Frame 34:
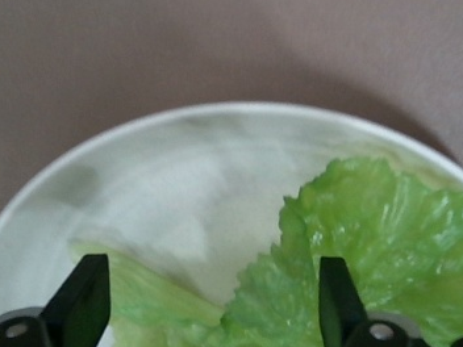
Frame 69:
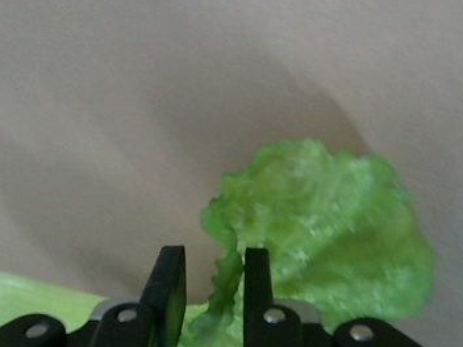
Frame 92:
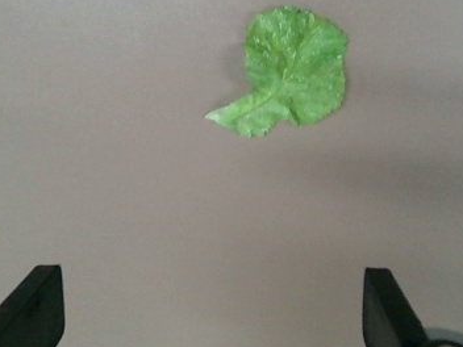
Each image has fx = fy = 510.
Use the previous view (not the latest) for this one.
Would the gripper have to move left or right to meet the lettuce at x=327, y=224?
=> right
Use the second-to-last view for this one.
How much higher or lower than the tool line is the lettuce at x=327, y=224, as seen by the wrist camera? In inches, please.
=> up by 0.9 inches
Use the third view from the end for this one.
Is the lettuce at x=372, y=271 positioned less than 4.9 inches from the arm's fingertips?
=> yes
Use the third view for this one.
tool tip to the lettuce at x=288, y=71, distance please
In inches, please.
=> approx. 15.7 inches
